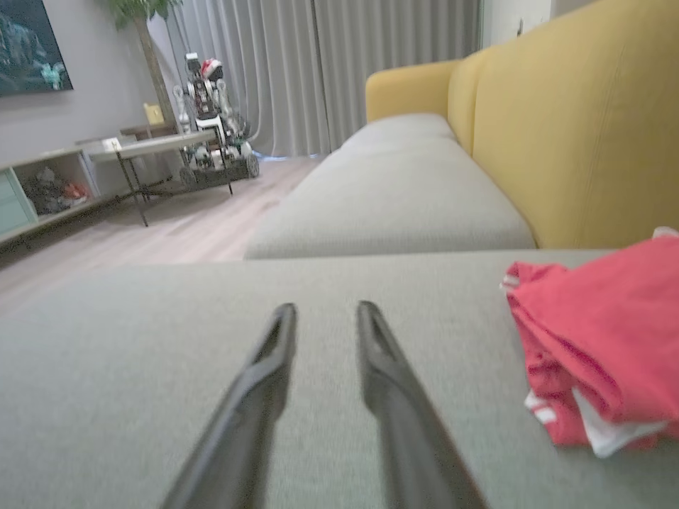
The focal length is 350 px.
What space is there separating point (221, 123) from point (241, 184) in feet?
1.703

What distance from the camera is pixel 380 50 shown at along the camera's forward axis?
3.268 metres

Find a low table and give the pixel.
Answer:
(162, 142)

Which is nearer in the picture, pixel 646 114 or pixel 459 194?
pixel 646 114

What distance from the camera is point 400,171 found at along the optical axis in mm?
914

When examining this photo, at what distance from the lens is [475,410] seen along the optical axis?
0.762ft

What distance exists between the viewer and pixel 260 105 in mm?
3715

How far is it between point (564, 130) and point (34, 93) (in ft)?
10.216

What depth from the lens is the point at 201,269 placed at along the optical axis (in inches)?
20.00

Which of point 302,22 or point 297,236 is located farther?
point 302,22

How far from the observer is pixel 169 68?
3413 millimetres

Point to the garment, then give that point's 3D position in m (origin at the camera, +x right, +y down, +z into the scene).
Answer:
(640, 333), at (0.169, 0.045, 0.203)

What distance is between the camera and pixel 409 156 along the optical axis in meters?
1.076

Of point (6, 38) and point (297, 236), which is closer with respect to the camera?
point (297, 236)

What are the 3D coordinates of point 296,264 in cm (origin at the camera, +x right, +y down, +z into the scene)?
(-5.8, 1.3, 47.8)

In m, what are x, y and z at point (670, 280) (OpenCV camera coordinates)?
(0.205, 0.016, 0.223)

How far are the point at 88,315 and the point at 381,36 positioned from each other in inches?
139.79

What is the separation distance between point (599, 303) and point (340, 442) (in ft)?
0.630

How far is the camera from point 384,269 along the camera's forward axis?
0.425 m
